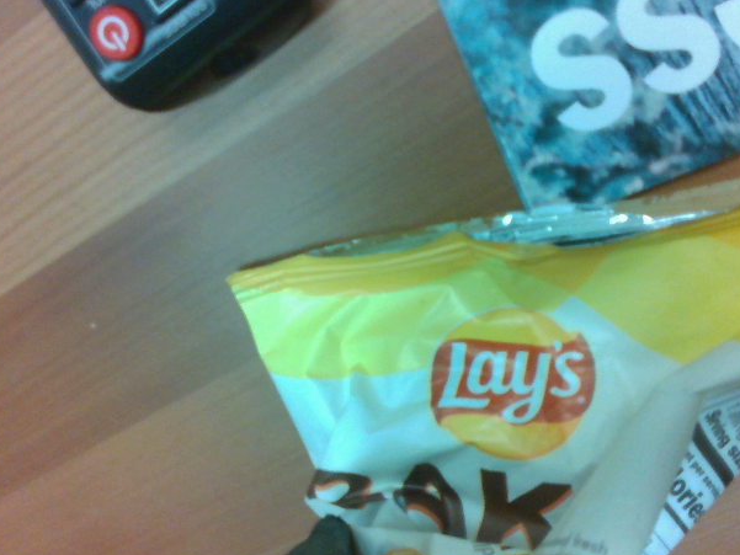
1. If you measured from the camera, would the spot at pixel x=43, y=414 or the black remote seen at x=169, y=26 be closer?
black remote seen at x=169, y=26
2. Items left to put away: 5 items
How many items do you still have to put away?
I have 5 items left to put away.
3. How far is the black remote seen at x=169, y=26 away from the spot at pixel x=621, y=46, in inches? Round it.
3
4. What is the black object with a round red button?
A remote control
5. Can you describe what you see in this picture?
I see an opened Lay's chip bag, part of a black remote with a red power button, and a blue-teal printed item with large white letters, all on a wooden surface.
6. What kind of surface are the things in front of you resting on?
They are resting on a brown wood-grain surface.
